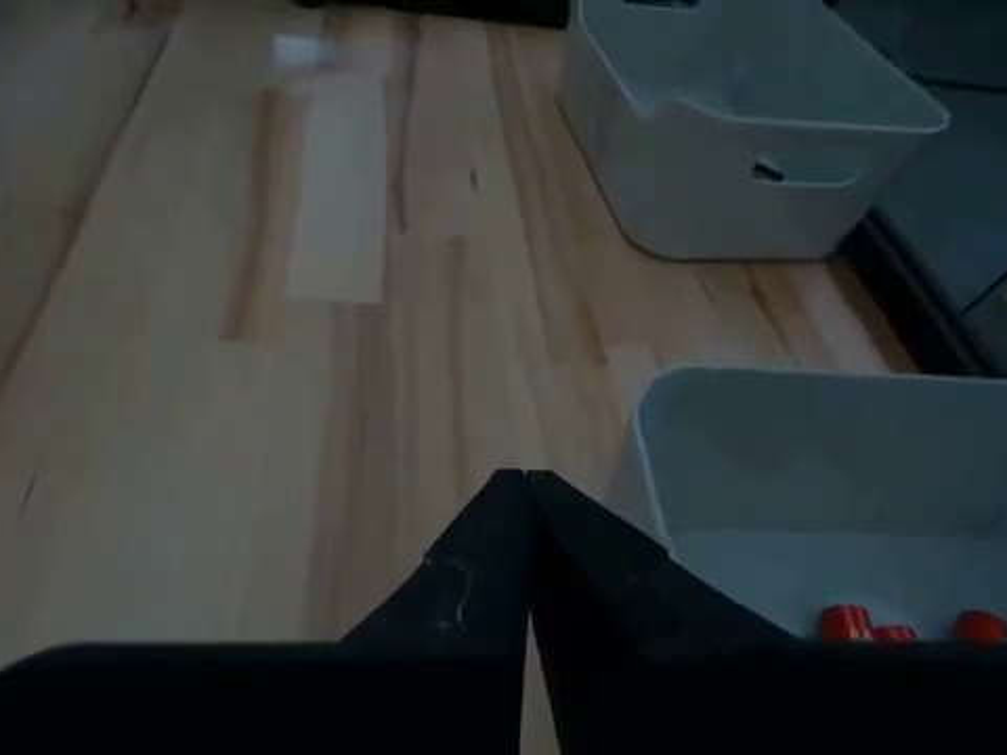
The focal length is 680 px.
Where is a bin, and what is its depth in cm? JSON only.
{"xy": [750, 122], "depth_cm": 28.0}
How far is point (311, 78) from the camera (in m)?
0.412
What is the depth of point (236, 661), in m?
0.034
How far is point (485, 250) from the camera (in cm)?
32.7
